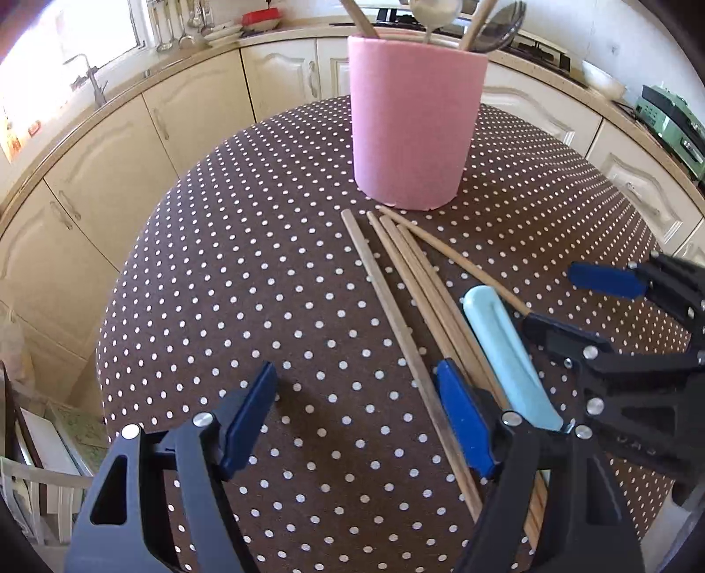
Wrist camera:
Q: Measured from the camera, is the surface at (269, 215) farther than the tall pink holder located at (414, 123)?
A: Yes.
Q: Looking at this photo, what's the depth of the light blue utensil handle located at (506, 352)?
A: Approx. 10.2cm.
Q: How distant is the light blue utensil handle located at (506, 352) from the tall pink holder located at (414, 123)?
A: Approx. 11.5cm.
